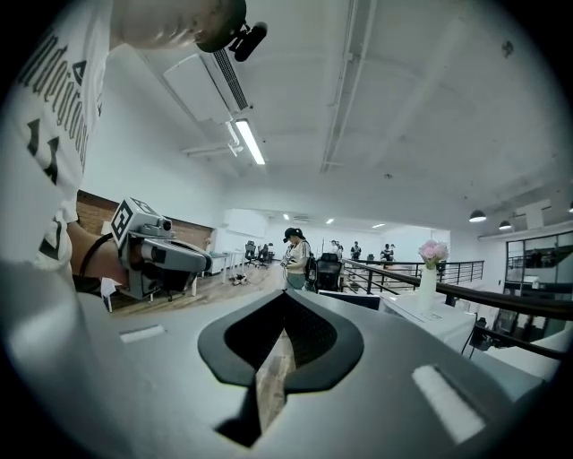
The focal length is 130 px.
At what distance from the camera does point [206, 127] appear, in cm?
About 203.9 cm
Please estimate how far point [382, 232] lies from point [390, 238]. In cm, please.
About 43.9 cm
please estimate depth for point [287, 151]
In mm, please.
About 3008 mm
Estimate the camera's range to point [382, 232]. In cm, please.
About 483.7 cm
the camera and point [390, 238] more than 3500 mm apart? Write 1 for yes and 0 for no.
1
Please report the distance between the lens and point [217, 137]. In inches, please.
About 92.3 in
